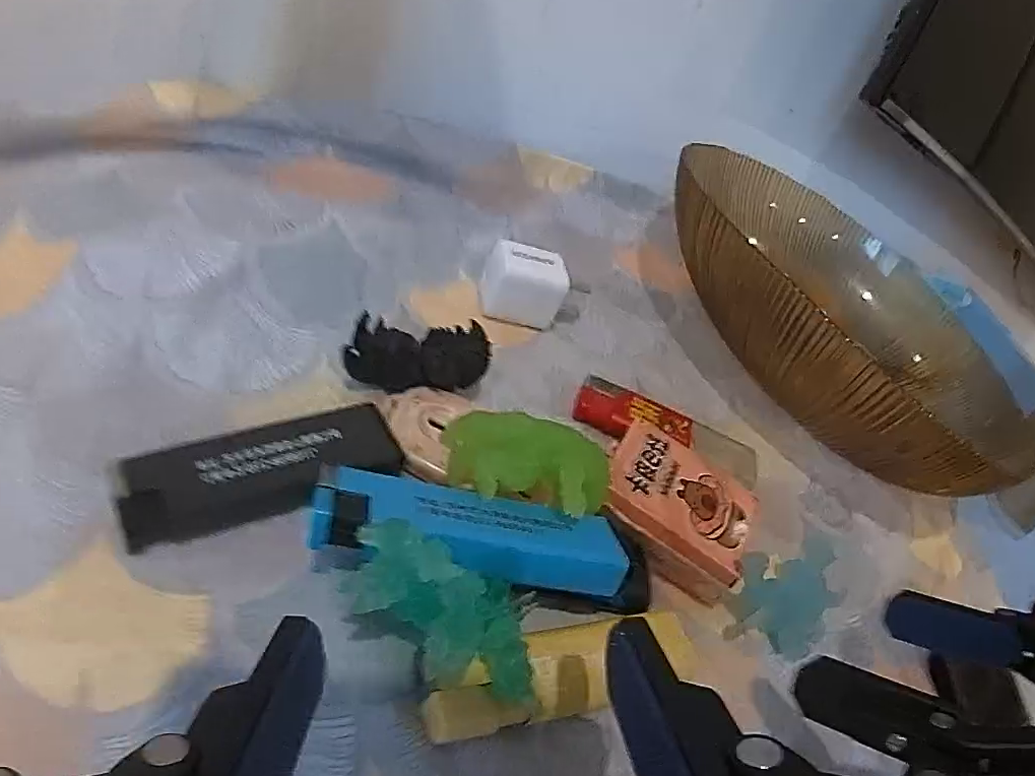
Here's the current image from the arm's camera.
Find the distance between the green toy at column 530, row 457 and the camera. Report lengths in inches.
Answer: ~6.2 inches
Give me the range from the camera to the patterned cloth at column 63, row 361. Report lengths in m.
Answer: ~0.164 metres
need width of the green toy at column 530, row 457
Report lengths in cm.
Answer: ~2.2 centimetres
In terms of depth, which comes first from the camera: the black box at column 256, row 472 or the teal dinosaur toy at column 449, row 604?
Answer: the teal dinosaur toy
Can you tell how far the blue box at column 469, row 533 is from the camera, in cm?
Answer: ~14.3 centimetres
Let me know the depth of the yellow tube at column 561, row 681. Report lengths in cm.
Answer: ~14.4 centimetres
